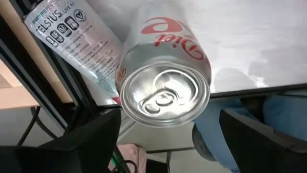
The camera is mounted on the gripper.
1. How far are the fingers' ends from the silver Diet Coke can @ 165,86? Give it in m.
0.032m.
